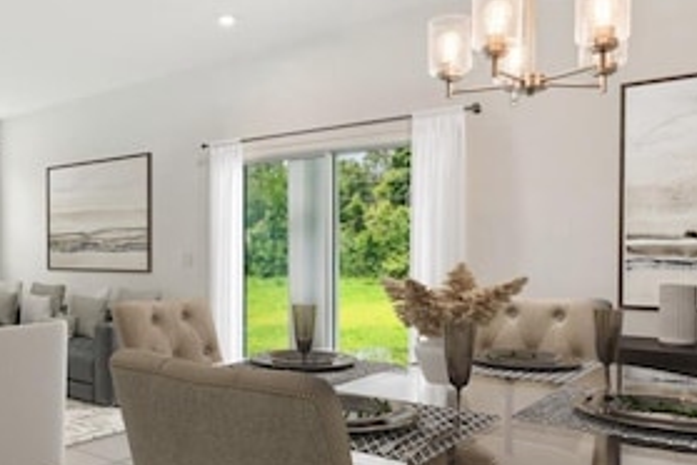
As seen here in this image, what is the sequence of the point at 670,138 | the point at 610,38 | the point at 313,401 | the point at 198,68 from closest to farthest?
the point at 313,401 → the point at 610,38 → the point at 670,138 → the point at 198,68

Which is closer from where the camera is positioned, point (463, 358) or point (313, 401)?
point (313, 401)

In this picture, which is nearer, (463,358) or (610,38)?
(463,358)

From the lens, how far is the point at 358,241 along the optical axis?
513cm

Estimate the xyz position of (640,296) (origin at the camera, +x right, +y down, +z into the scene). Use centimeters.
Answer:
(141, 34, 380)

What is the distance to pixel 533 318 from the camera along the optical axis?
293 centimetres

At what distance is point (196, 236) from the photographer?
5.45 meters

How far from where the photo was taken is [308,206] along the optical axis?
5250mm

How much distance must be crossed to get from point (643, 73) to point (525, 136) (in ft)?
1.99

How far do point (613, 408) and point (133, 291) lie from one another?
4.67 m

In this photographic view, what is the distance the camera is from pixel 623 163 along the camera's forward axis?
12.7 ft

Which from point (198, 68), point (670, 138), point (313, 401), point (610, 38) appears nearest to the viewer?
point (313, 401)

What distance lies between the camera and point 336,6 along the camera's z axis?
4256 millimetres

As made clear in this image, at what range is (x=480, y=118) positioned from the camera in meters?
4.26

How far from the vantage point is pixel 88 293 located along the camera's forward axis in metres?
5.78

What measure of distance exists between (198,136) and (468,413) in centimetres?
416

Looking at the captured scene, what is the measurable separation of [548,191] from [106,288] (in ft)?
12.3

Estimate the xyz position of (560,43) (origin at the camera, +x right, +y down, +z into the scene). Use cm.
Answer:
(109, -102, 409)

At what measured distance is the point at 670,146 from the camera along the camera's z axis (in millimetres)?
3768

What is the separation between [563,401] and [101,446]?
116 inches

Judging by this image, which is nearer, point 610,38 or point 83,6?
point 610,38

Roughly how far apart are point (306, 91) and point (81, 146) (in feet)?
8.73

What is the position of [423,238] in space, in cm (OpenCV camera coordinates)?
(41, 5, 434)
